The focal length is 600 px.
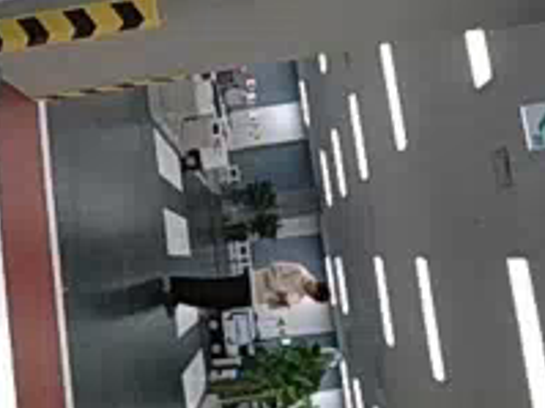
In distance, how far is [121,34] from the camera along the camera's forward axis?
230.4 centimetres

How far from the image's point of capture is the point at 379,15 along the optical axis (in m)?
2.586

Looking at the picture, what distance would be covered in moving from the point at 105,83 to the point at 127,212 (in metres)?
2.223

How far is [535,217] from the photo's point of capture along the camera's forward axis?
380.7 centimetres

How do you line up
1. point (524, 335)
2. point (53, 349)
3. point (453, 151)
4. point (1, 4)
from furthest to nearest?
point (453, 151) → point (524, 335) → point (53, 349) → point (1, 4)

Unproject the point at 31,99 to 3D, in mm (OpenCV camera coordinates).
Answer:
(-1272, -550, 2982)

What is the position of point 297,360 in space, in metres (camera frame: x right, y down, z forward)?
(0.337, 2.373, 9.240)

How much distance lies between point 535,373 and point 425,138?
2462 mm

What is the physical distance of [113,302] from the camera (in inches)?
164.49

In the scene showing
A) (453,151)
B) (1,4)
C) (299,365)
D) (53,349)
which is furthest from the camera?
(299,365)

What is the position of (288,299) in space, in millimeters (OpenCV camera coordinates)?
(143, 983, 6222)

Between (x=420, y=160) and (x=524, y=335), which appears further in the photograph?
(x=420, y=160)

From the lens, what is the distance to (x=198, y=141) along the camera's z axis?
9.009 meters

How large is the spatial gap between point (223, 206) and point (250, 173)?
30.56 inches

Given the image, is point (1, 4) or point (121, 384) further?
point (121, 384)

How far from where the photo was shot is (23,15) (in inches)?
84.86

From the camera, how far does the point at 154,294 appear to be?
5.596 metres

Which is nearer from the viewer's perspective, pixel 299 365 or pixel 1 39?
pixel 1 39

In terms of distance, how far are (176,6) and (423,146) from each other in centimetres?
418.0

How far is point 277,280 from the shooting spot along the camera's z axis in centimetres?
619.0

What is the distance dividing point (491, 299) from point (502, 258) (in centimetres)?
49.0

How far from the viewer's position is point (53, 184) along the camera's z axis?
10.503 feet

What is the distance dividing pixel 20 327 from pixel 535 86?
3022mm
